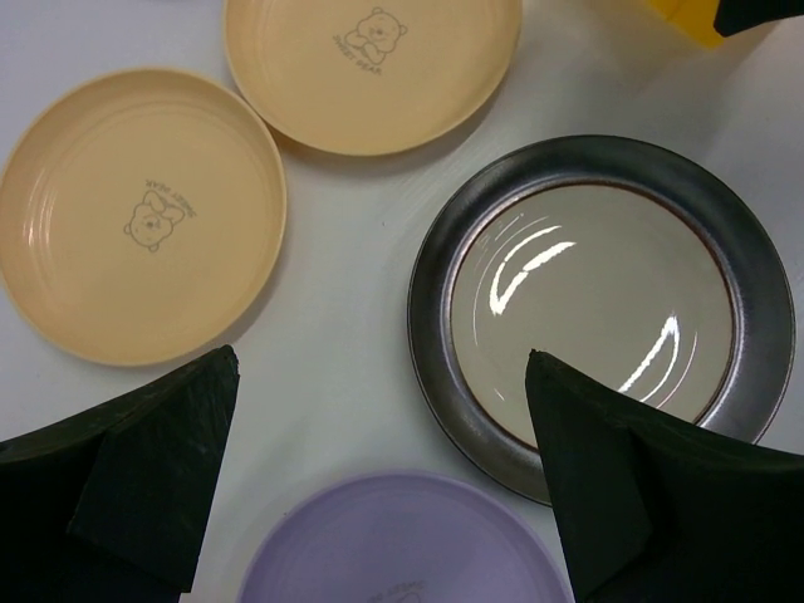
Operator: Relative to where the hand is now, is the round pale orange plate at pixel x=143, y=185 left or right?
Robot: Left
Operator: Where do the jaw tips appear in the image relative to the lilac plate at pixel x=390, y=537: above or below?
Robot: Above
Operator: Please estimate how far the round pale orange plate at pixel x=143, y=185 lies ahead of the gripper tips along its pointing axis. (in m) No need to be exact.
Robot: 0.20 m
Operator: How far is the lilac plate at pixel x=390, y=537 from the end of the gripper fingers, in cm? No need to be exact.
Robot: 19 cm
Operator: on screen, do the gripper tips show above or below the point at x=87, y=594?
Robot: Above
